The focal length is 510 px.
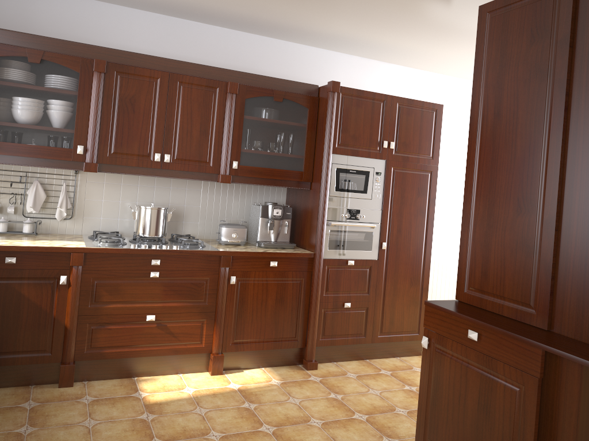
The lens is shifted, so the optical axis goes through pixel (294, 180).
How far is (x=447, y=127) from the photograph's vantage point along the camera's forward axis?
4.84 m

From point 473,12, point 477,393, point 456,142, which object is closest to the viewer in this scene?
point 477,393

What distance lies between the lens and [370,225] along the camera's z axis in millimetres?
3800

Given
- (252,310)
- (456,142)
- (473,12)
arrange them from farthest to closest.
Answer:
(456,142) > (252,310) > (473,12)

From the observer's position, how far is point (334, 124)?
361cm

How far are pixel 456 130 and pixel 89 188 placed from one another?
10.9ft

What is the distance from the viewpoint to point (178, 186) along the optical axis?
12.5 ft

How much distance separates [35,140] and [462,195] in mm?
3717

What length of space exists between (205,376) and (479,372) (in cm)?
188

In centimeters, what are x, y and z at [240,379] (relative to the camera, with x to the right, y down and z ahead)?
(-35, 129, 328)

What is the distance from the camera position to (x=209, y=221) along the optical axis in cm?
390

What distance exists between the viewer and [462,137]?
4.92 metres

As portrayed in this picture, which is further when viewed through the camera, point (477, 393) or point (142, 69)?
point (142, 69)

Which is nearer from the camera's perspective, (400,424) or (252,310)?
(400,424)

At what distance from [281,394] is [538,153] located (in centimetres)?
206

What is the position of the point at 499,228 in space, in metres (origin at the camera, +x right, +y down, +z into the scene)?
(0.88, 0.21, 2.19)

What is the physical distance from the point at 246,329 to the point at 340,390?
2.38ft

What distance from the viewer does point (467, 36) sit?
11.9ft

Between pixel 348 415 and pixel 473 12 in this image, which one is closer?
pixel 348 415

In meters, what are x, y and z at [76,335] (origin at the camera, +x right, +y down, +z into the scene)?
(-1.28, 0.91, 2.99)

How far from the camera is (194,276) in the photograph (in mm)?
3274

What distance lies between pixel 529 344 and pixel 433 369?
0.55m

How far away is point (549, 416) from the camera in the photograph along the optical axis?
179 centimetres
